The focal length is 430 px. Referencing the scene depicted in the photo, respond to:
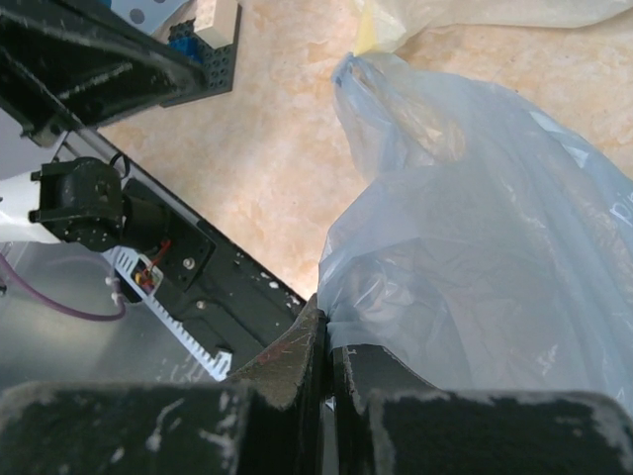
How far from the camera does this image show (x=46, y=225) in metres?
0.429

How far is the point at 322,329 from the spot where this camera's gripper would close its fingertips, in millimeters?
42

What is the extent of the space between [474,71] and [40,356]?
69.3 centimetres

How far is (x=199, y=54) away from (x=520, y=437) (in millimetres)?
646

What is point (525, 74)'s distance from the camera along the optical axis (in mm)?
381

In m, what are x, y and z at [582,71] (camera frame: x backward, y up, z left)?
(-0.357, 0.144, -0.231)

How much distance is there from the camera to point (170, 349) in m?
0.519

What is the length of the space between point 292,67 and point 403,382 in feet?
1.661

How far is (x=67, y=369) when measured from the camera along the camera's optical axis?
1.986 feet

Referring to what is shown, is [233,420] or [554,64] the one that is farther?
[554,64]

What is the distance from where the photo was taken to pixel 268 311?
1.524ft

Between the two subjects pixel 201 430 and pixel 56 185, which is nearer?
pixel 201 430

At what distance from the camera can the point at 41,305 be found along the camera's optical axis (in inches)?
26.35

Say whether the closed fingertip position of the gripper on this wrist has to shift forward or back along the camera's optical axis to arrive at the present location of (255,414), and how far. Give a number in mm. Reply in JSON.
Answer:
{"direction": "back", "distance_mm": 111}

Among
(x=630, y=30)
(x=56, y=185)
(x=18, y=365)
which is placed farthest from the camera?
(x=18, y=365)

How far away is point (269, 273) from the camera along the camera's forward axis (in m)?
0.477

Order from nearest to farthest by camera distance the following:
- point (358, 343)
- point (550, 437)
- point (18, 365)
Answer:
point (550, 437) < point (358, 343) < point (18, 365)

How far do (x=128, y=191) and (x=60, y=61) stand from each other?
40.0 cm

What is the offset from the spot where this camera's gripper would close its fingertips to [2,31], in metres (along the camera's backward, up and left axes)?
(-0.068, 0.122, 0.158)

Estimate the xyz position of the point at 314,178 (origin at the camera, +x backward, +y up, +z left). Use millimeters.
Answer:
(-474, 65, 2)

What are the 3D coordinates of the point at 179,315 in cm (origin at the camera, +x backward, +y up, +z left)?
(-52.2, -9.3, 16.4)

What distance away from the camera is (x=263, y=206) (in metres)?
0.501

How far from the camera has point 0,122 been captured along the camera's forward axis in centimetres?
66.2

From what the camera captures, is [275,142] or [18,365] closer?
[275,142]

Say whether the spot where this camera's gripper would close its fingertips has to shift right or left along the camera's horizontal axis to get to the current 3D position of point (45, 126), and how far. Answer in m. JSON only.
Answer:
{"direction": "left", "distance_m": 0.155}

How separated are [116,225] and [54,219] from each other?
57mm

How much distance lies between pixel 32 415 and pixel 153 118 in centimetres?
66.6
